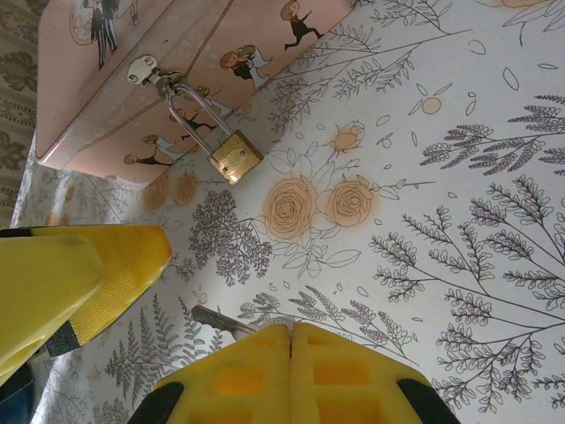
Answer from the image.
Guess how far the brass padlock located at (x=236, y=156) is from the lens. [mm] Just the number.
225

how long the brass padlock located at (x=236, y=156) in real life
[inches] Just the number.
2.8

